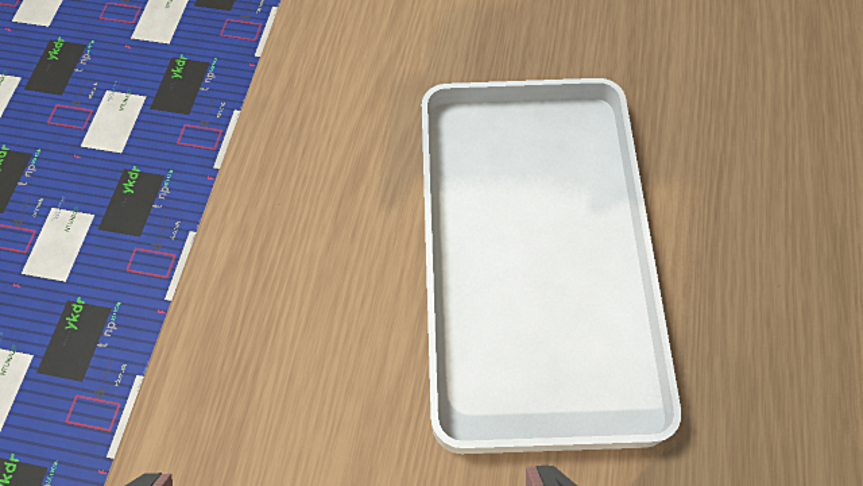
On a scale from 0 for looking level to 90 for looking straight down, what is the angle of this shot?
65°
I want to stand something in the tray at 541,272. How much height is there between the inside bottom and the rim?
0.013 m
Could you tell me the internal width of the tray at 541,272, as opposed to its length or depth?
0.098 m
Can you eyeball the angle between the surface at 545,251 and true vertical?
90°
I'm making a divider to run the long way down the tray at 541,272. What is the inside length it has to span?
0.176 m
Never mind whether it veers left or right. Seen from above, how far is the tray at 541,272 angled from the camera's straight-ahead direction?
1°
